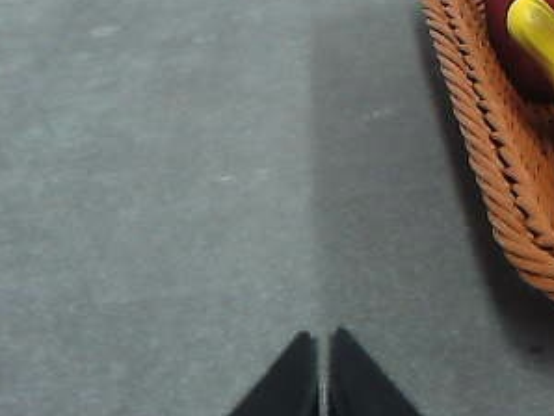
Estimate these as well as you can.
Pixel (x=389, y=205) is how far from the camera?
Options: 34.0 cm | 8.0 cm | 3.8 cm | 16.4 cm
34.0 cm
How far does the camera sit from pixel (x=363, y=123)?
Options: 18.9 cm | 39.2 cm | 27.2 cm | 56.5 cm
39.2 cm
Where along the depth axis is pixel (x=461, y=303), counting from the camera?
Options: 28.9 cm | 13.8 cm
28.9 cm
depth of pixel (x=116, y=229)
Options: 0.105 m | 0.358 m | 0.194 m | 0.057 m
0.358 m
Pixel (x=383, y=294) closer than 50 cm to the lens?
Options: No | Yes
Yes
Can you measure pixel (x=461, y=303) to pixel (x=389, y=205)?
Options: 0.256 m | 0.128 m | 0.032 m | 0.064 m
0.064 m
